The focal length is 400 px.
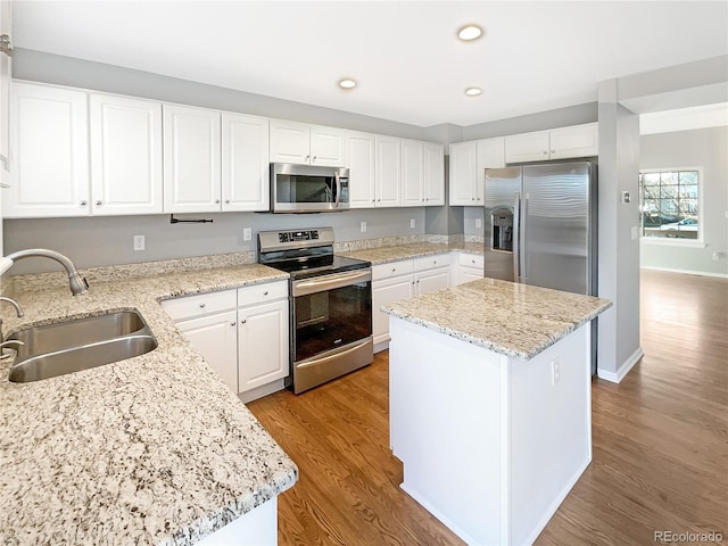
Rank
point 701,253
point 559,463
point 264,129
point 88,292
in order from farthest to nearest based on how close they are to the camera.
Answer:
1. point 701,253
2. point 264,129
3. point 88,292
4. point 559,463

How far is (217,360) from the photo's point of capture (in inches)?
109

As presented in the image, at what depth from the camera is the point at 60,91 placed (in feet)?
7.67

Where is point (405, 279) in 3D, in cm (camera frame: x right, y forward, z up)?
(41, 400, -6)

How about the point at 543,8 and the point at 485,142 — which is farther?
the point at 485,142

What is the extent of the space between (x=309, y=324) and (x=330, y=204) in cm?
111

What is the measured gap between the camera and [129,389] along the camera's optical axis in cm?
117

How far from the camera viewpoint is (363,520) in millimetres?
1890

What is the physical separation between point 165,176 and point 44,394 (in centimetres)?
195

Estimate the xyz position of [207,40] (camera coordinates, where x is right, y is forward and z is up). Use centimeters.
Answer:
(-93, 239, 138)

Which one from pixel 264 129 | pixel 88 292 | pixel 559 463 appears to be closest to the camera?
pixel 559 463

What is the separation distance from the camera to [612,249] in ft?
10.7

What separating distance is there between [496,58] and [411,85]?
0.77 meters

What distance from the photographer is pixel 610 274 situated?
10.8 ft

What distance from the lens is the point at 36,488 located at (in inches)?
29.3

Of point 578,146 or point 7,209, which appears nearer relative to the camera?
point 7,209

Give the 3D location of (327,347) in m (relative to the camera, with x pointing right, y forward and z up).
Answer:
(-0.30, 3.30, -0.61)

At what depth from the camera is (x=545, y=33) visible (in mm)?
2352

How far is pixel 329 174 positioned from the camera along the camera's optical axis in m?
3.55

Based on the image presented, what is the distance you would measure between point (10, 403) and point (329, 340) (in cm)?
233

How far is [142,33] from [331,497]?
2.74 metres

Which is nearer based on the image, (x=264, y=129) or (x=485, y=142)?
(x=264, y=129)

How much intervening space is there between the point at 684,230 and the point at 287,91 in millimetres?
8245
